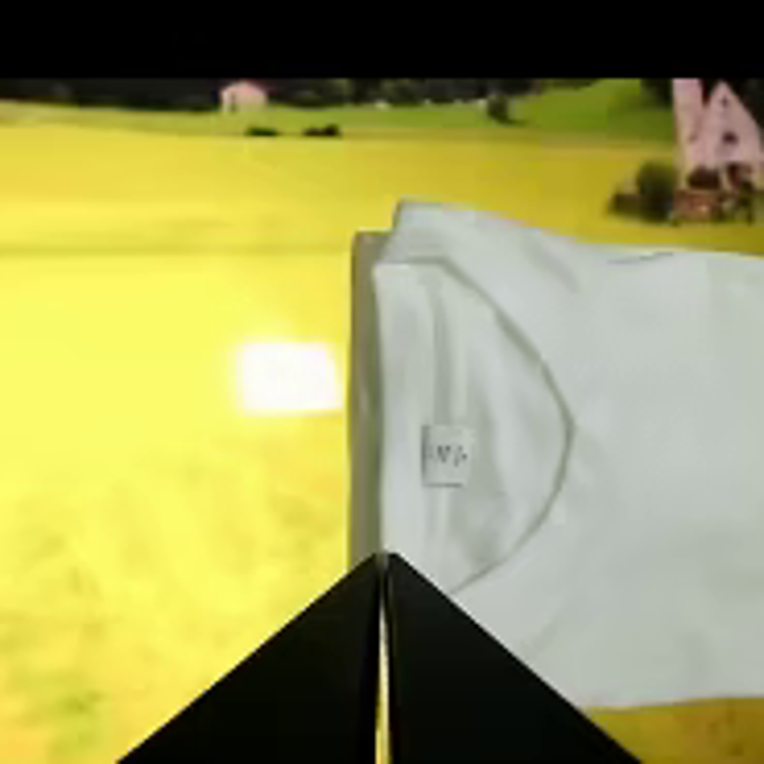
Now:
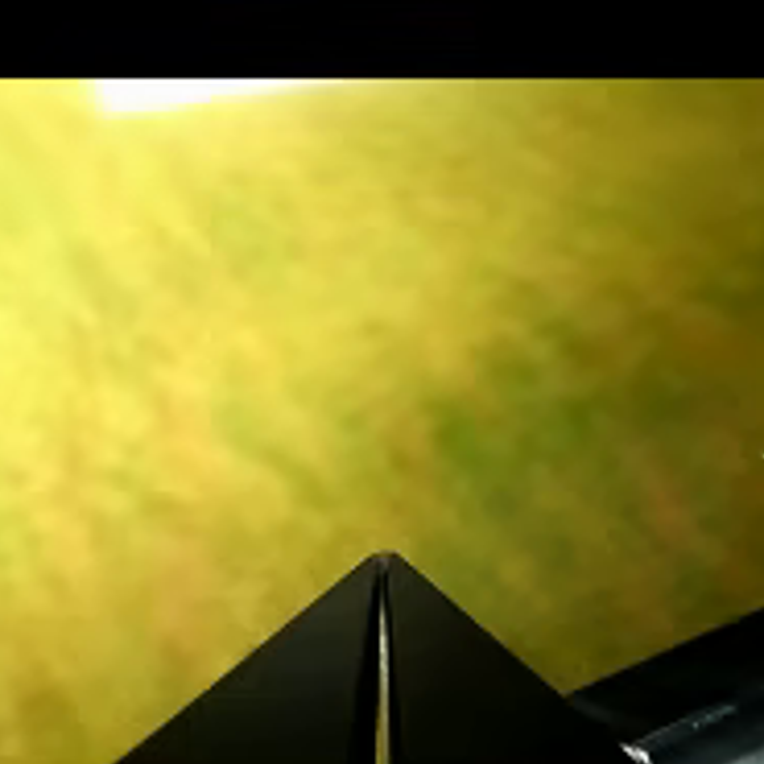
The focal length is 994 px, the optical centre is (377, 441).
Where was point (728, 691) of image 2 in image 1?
out of view
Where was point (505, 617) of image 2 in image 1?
out of view
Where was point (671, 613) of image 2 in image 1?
out of view
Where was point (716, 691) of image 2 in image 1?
out of view
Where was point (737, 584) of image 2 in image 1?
out of view
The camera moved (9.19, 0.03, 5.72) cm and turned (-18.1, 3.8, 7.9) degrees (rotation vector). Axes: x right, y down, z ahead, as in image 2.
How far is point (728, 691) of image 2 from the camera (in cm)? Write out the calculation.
Match in image 1: out of view, so can't triangulate
Depth ~ 51.9 cm
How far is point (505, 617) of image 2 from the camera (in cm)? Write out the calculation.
Match in image 1: out of view, so can't triangulate
Depth ~ 45.6 cm
